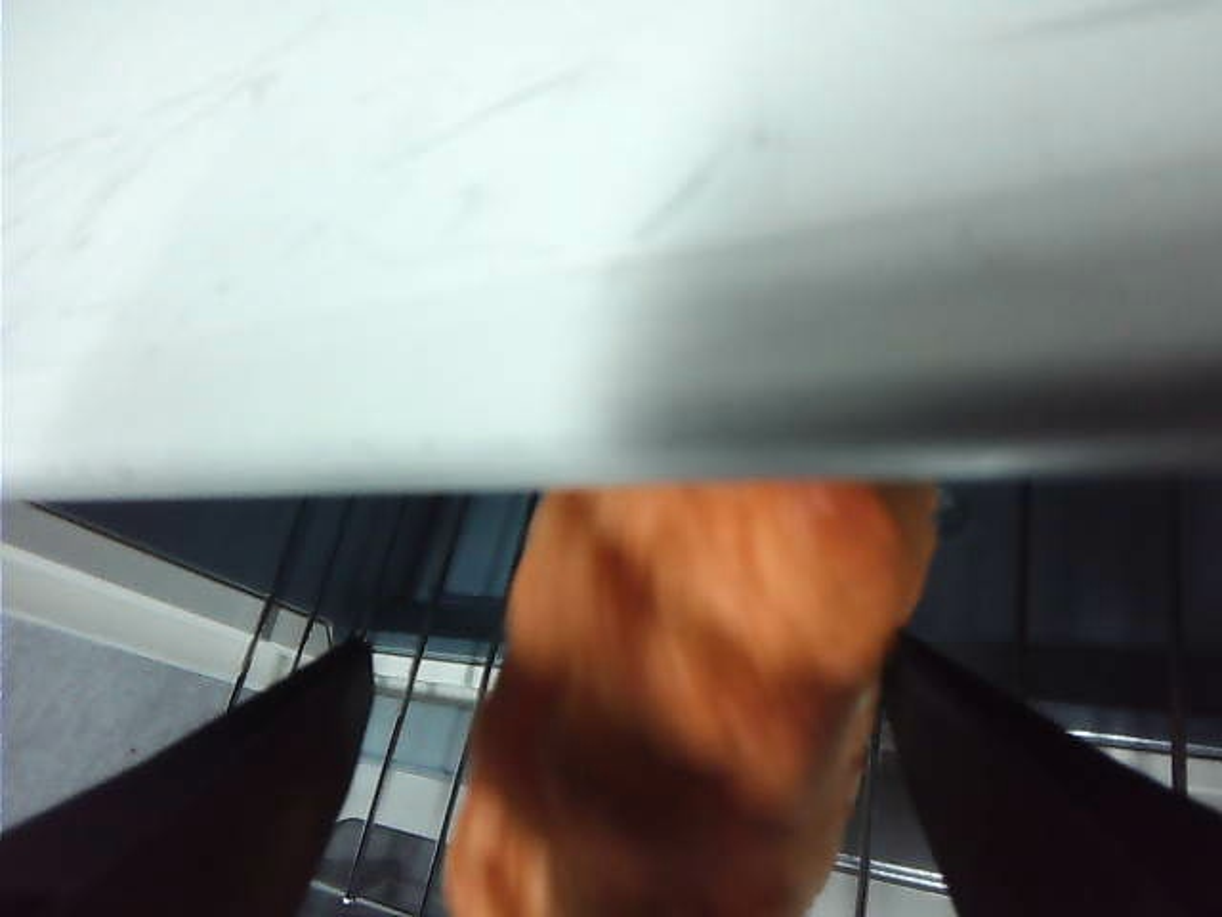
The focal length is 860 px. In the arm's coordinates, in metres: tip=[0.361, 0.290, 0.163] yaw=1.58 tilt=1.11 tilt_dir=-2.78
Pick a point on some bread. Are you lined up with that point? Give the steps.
Bread: at (697, 690)
Going straight down, the gripper lands at: (633, 662)
Offset right in the image ~ 0.021 m
Offset up in the image ~ -0.014 m
Image right, in the arm's axes = (cos(yaw), sin(yaw)) = (cos(1.58), sin(1.58)) = (-0.009, 1.000)
Image up, in the arm's axes = (-sin(yaw), cos(yaw)) = (-1.000, -0.009)
Move = offset right * image right + offset up * image up = 0.021 * (-0.009, 1.000) + (-0.014) * (-1.000, -0.009) = (0.014, 0.021) m
Target = tip + move = (0.361, 0.290) + (0.014, 0.021) = (0.375, 0.311) m
Length of the move = sqrt(0.014**2 + 0.021**2) = 0.025 m
Lined up (within 0.02 m)? 0.025 >= 0.02, so no
